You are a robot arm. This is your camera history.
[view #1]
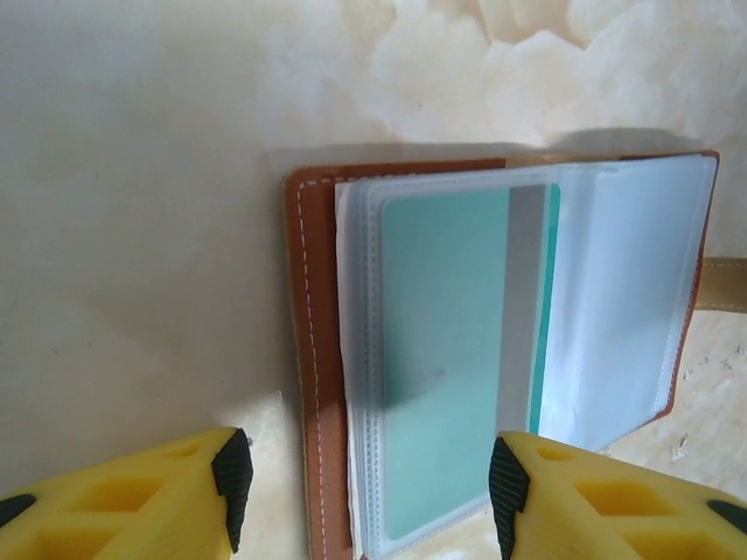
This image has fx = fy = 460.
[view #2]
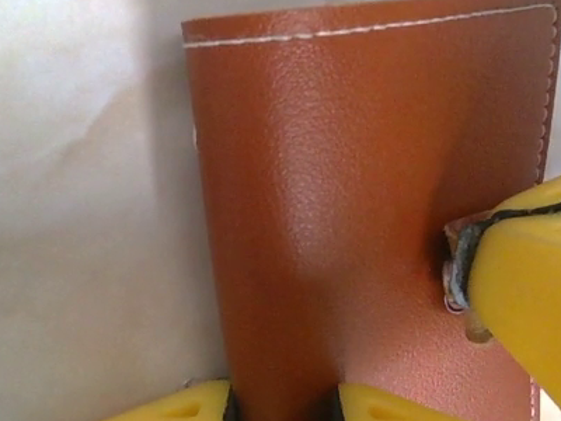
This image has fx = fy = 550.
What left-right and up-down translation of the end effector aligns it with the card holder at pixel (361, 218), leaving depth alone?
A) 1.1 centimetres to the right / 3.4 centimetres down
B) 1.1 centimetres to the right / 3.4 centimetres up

B) 1.1 centimetres to the right / 3.4 centimetres up

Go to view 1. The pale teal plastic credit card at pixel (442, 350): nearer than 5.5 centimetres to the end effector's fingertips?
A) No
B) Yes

B) Yes

